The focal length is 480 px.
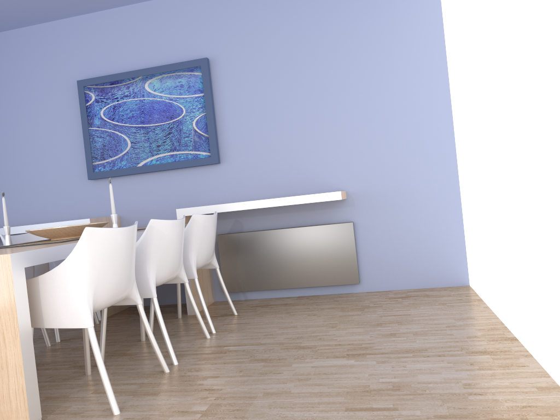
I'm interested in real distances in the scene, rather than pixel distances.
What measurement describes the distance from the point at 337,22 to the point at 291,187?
4.57ft

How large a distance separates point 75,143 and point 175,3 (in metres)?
1.55

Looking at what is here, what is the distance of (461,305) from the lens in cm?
321

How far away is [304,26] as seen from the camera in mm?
3999

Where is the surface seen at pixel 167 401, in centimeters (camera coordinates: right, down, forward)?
(-49, 83, 211)

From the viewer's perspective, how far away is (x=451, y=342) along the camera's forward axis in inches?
98.1

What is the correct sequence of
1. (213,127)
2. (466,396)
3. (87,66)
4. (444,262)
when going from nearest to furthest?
(466,396) < (444,262) < (213,127) < (87,66)

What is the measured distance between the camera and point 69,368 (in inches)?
108

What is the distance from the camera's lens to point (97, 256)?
2110 millimetres

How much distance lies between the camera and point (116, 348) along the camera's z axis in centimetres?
306

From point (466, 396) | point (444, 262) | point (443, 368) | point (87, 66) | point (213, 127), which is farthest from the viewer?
point (87, 66)

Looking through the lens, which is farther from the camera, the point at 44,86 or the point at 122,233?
the point at 44,86

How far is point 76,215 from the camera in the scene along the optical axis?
451cm

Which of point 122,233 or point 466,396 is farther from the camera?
point 122,233

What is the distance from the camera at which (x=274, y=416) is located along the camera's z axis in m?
1.85

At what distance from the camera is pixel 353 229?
3899 millimetres

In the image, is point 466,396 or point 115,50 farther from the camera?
point 115,50

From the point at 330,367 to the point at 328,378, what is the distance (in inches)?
5.6

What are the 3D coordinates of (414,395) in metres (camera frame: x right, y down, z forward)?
(0.53, 0.73, 1.90)

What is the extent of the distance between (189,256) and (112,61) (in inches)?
86.7

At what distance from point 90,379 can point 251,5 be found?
10.3 ft

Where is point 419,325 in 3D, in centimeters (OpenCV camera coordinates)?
(82, 68, 285)

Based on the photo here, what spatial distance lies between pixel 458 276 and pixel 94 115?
3.41 metres
